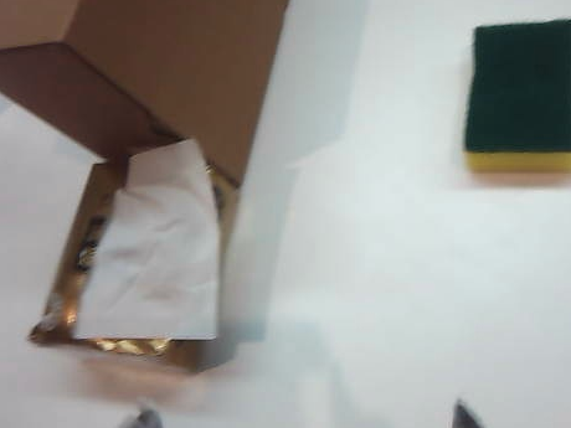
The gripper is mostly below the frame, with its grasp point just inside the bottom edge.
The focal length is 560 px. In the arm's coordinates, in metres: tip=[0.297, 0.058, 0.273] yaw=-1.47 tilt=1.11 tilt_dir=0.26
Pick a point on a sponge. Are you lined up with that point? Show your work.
Sponge: pixel (521, 96)
Spot straight below the gripper: below the image
Error right in the image ~ 0.045 m
Error up in the image ~ 0.226 m
Image right, in the arm's axes = (cos(yaw), sin(yaw)) = (cos(-1.47), sin(-1.47)) = (0.101, -0.995)
Image up, in the arm's axes = (-sin(yaw), cos(yaw)) = (0.995, 0.101)
Move = error right * image right + error up * image up = 0.045 * (0.101, -0.995) + 0.226 * (0.995, 0.101) = (0.229, -0.022) m
Goal = tip + move = (0.297, 0.058) + (0.229, -0.022) = (0.526, 0.036) m
Distance to move = sqrt(0.229**2 + (-0.022)**2) = 0.230 m
Lined up (within 0.02 m)? 0.230 >= 0.02, so no
